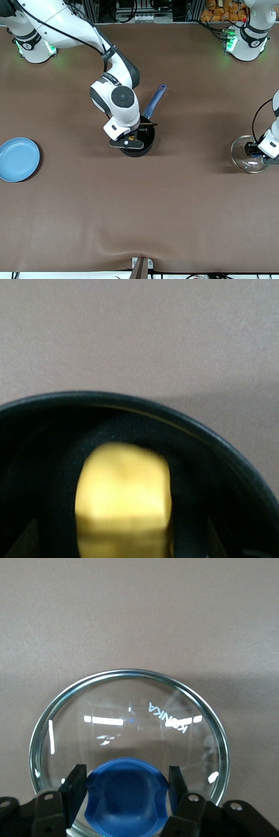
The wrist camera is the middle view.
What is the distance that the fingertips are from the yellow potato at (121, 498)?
2.5 centimeters
